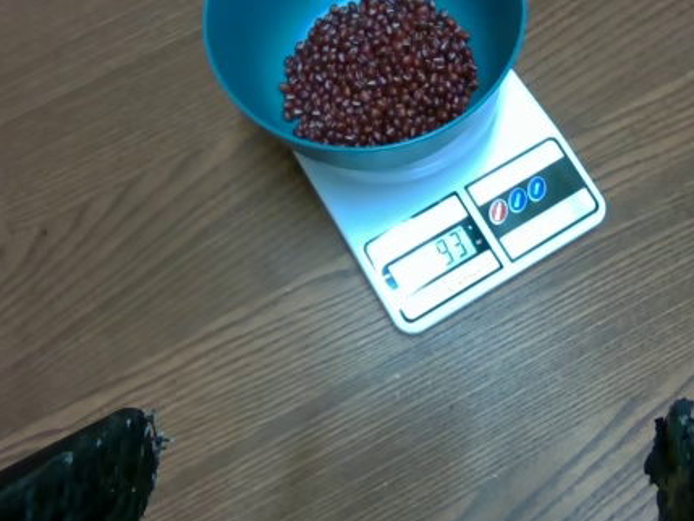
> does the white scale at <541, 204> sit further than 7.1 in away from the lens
Yes
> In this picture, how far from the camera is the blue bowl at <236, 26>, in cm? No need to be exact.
The camera is 30 cm from the blue bowl at <236, 26>.
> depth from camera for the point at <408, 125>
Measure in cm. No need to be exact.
Maybe 31 cm.
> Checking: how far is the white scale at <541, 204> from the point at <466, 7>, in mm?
Looks like 132 mm.
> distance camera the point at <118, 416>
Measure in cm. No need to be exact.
Around 9 cm.
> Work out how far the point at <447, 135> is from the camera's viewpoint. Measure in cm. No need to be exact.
Roughly 26 cm from the viewpoint.
